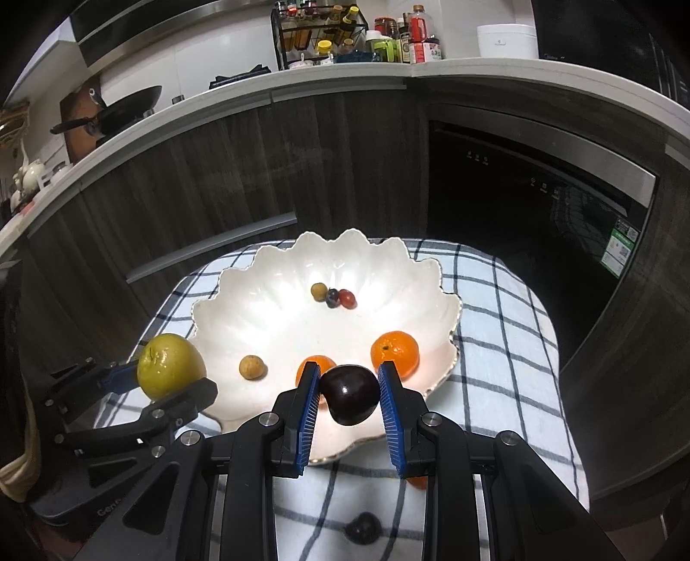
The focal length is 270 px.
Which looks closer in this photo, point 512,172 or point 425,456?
point 425,456

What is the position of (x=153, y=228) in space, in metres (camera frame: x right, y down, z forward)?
(-0.538, -0.190, 0.569)

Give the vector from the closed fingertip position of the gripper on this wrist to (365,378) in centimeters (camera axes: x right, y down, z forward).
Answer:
(0.6, -0.2, -2.0)

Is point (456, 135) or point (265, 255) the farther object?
point (456, 135)

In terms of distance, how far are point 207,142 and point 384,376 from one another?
664 mm

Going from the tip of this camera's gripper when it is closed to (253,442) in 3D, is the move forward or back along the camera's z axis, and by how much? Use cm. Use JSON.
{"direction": "back", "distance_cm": 6.6}

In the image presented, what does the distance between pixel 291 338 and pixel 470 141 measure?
1.810 feet

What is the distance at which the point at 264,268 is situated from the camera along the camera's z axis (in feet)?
1.12

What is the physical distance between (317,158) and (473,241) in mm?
455

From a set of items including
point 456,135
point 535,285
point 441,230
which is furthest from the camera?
point 441,230

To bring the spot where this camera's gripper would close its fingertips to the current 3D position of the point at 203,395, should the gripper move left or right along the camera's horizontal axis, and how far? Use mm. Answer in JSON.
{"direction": "left", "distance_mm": 88}

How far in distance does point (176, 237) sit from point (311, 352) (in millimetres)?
593

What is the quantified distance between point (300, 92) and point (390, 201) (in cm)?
41.8

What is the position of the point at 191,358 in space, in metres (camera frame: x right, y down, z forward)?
(-0.094, 0.036, 0.136)

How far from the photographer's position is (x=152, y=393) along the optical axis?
0.12 m

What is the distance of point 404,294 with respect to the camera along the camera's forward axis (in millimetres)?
305

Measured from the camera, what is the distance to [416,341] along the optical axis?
0.787 feet

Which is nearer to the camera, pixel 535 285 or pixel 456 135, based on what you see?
pixel 535 285

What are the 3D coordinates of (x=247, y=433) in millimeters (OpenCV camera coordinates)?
(-30, 40, 67)

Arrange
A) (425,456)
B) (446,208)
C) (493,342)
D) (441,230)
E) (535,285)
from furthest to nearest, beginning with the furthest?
(441,230)
(446,208)
(535,285)
(493,342)
(425,456)

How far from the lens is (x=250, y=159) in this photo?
0.56 m

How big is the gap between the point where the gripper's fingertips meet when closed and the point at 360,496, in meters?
0.14

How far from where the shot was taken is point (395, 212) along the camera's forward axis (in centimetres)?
79.8

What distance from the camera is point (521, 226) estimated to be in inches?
17.36

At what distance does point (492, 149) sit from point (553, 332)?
388mm

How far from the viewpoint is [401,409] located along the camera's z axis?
8.1 cm

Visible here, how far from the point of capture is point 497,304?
0.30m
